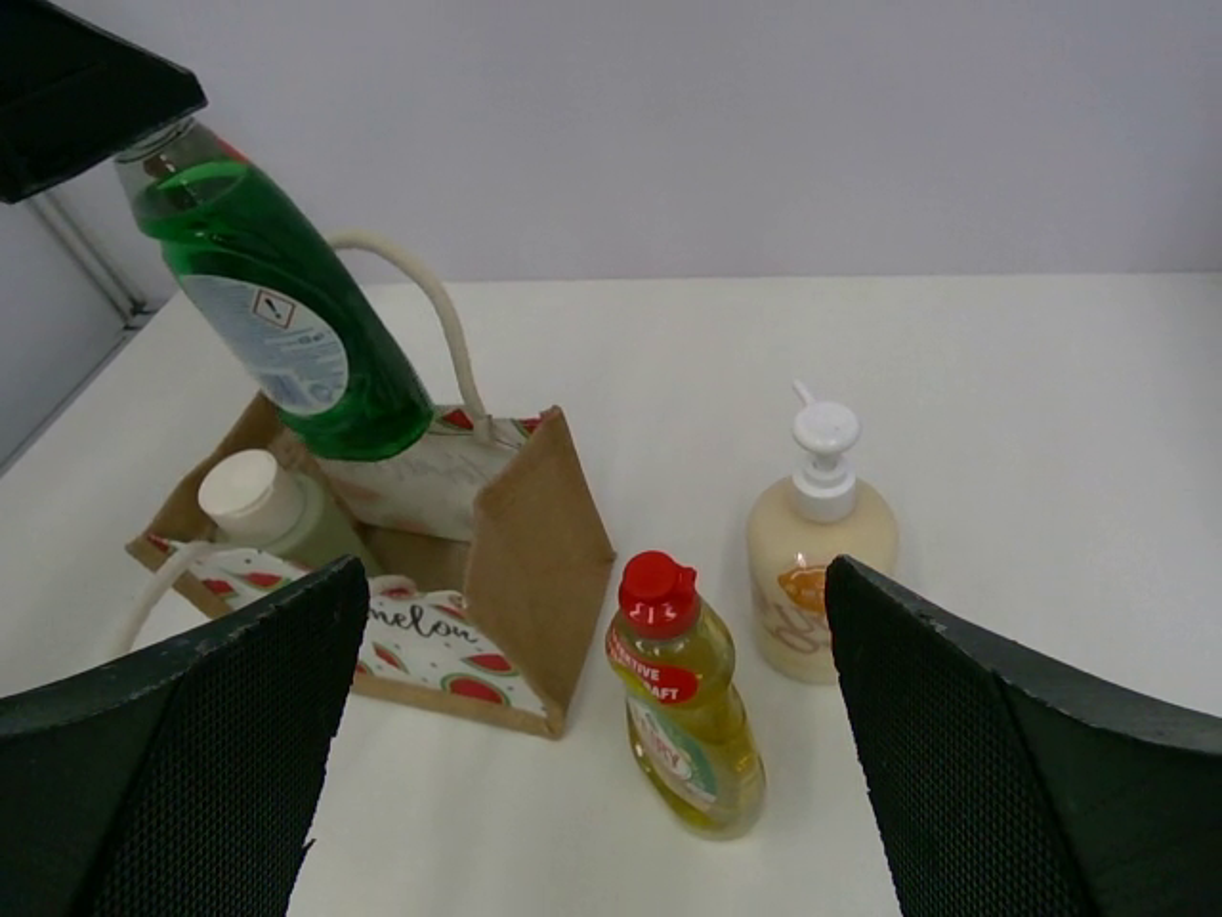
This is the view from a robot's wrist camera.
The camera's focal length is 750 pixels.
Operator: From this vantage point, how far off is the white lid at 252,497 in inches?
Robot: 16.4
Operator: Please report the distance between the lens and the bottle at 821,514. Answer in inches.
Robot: 14.2
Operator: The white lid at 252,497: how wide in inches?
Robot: 2.3
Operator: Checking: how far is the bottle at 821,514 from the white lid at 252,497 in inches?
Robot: 12.1
